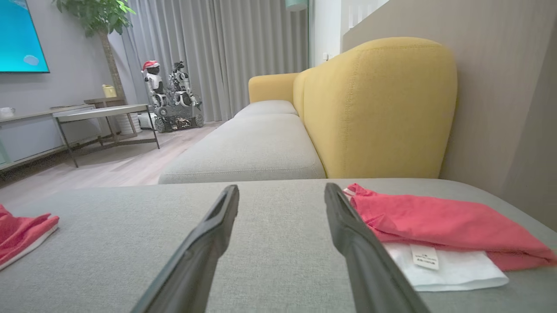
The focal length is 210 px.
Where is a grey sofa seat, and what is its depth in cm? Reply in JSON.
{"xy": [252, 148], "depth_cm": 76.9}
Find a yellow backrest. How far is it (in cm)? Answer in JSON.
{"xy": [383, 108], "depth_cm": 53.5}
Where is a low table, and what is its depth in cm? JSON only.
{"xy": [104, 111], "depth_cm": 187.9}
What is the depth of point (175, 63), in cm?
325.7
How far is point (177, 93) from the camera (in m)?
3.292
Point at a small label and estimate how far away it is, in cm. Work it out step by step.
Position in the image: (424, 256)
Opposite edges: (412, 255), (438, 259)
Size in pixels = sqrt((438 - 412)^2 + (259 - 255)^2) = 26 px
Real size ≈ 2.8 cm
Distance from the camera = focal length * real size / size in pixels = 210 * 2.8 / 26 = 22.6 cm
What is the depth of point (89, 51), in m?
2.671
